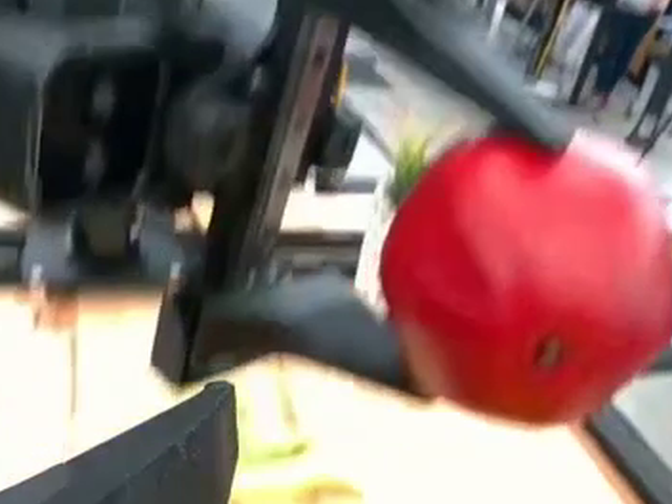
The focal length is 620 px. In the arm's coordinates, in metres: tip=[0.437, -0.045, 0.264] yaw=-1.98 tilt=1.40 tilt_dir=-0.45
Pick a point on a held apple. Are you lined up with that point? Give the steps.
Held apple: at (529, 298)
Going straight down, the gripper lands: below the picture
Gap right in the picture ~ 0.017 m
Gap up in the picture ~ 0.037 m
Picture right, in the arm's axes = (cos(yaw), sin(yaw)) = (cos(-1.98), sin(-1.98)) = (-0.398, -0.917)
Picture up, in the arm's axes = (-sin(yaw), cos(yaw)) = (0.917, -0.398)
Move = gap right * picture right + gap up * picture up = 0.017 * (-0.398, -0.917) + 0.037 * (0.917, -0.398) = (0.027, -0.030) m
Goal = tip + move = (0.437, -0.045) + (0.027, -0.030) = (0.464, -0.075) m
Distance to move = sqrt(0.027**2 + (-0.030)**2) = 0.040 m
Lined up (within 0.02 m)? 0.040 >= 0.02, so no
